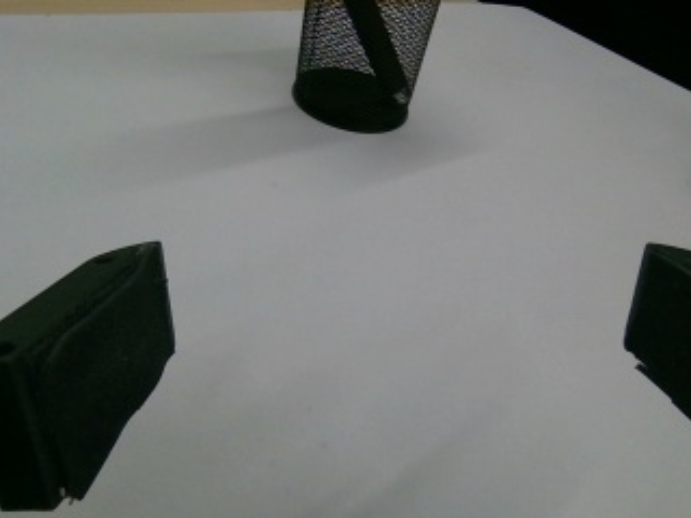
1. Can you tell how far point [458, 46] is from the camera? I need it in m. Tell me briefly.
0.470 m or so.
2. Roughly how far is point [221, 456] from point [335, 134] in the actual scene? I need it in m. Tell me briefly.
Estimated: 0.210 m.
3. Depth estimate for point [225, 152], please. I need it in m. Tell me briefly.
Roughly 0.265 m from the viewpoint.
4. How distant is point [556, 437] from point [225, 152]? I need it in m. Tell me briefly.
approx 0.215 m
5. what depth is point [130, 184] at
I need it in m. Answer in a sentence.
Its depth is about 0.230 m.
